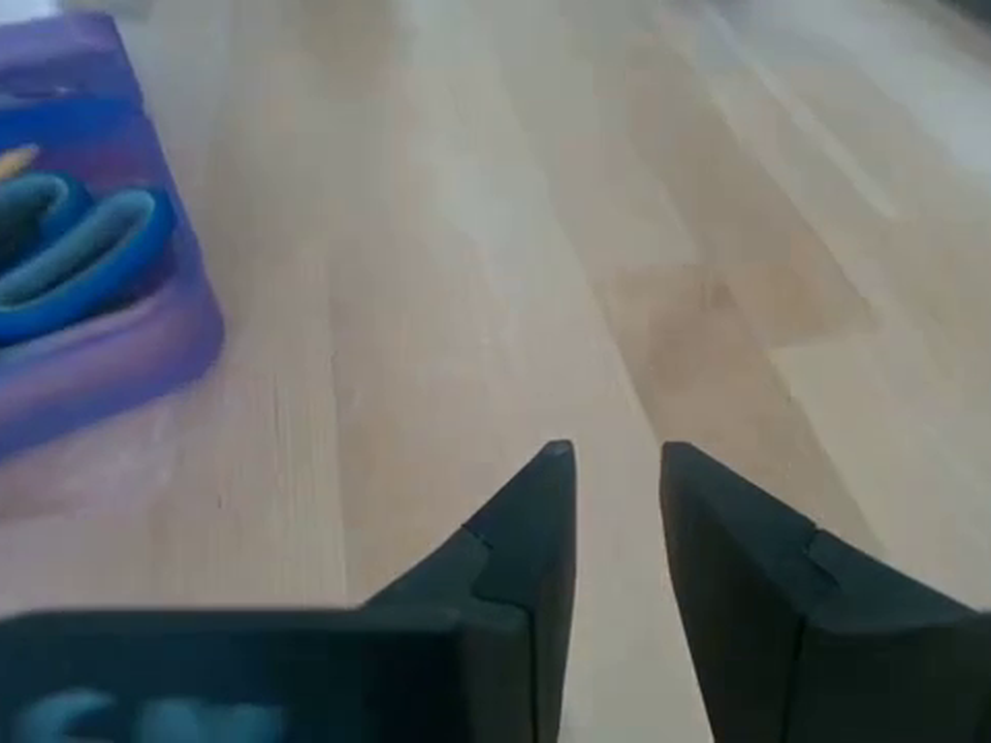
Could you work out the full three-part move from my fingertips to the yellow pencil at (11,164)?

Estimate: 207 millimeters left, 42 millimeters up and 154 millimeters forward.

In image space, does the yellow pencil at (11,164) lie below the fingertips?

No.

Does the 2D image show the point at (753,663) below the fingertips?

Yes.

